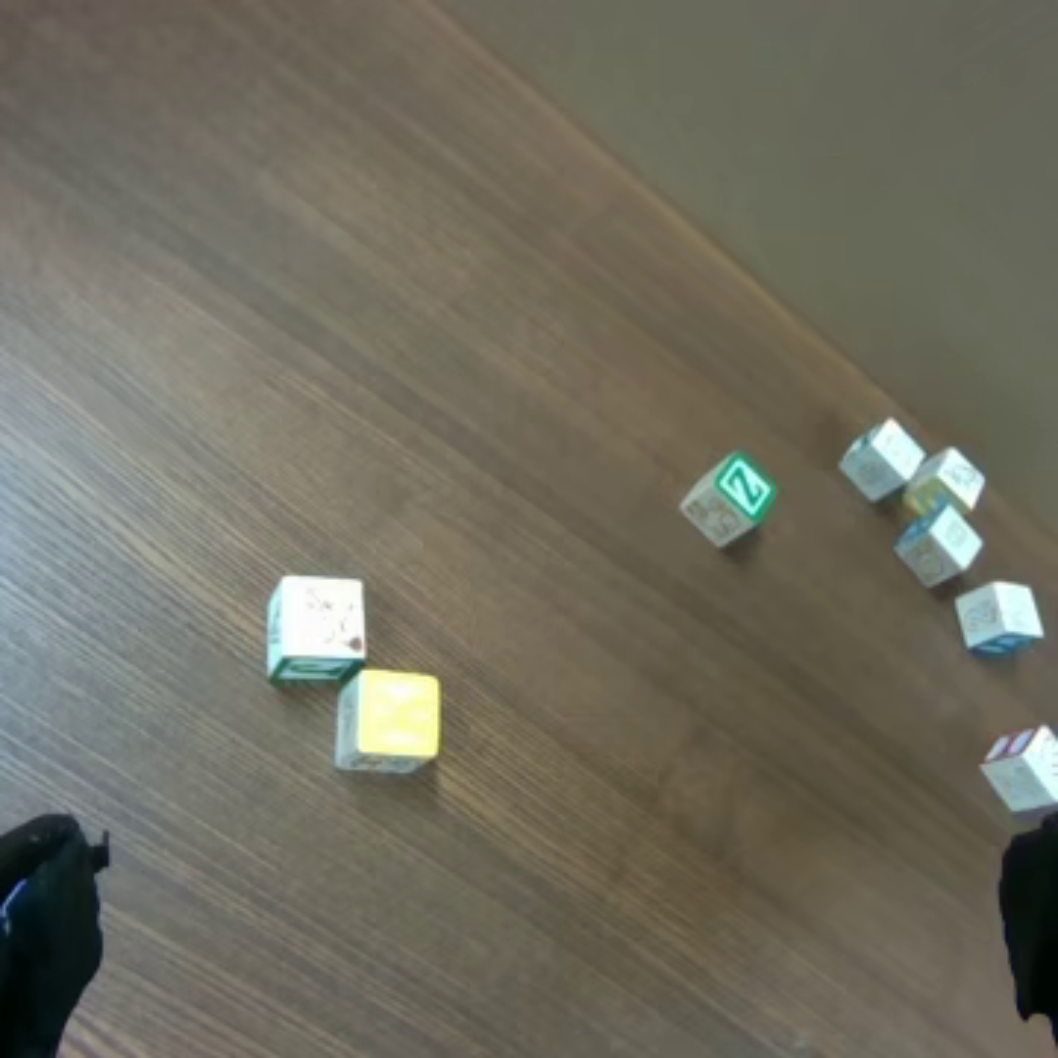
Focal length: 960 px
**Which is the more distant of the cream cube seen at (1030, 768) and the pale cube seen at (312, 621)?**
the cream cube

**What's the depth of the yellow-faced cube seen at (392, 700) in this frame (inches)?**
13.4 in

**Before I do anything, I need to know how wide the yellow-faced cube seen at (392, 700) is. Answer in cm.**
3.6 cm

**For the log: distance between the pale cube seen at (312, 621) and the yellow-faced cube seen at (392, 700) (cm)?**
4.0 cm

